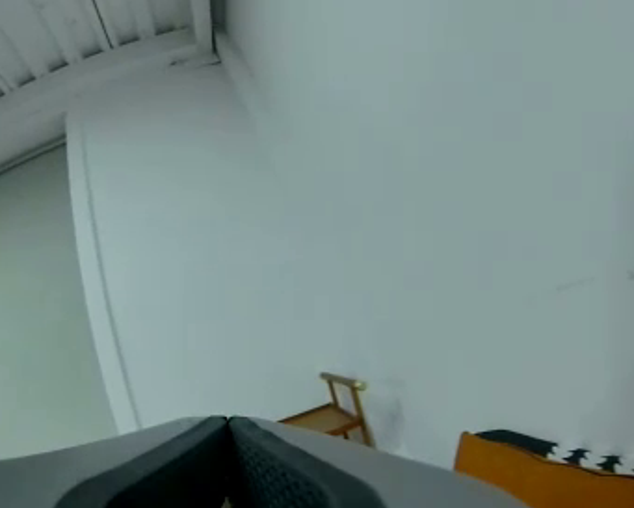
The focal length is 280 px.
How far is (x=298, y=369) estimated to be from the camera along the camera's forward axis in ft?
3.905

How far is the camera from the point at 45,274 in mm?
1084

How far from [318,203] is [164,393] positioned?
3.429ft

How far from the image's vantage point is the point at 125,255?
1093mm

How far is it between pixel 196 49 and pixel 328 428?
2122mm

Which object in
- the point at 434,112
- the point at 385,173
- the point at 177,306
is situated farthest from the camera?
the point at 177,306

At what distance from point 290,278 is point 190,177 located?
0.707m

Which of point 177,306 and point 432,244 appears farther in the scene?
point 177,306

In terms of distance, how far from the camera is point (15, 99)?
1.019 metres

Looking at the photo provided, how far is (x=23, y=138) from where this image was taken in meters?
1.141

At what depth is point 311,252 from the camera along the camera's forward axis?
52.62 inches

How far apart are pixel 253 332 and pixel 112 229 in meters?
0.844

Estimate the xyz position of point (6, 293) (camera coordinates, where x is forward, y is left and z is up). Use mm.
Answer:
(969, 1747, -185)

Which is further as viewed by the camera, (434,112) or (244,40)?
(244,40)

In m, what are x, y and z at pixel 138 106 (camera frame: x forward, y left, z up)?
(1.335, 0.970, 0.900)

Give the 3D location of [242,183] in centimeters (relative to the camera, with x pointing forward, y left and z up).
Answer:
(136.0, 35.5, 35.9)

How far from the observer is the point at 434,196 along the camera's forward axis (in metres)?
0.668

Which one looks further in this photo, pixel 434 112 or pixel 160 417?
pixel 160 417

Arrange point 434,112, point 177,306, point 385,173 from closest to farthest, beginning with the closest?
point 434,112 → point 385,173 → point 177,306

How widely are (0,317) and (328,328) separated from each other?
1.855m

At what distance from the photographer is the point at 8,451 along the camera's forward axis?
0.715 meters

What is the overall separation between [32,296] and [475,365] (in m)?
1.968

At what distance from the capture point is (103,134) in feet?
4.023
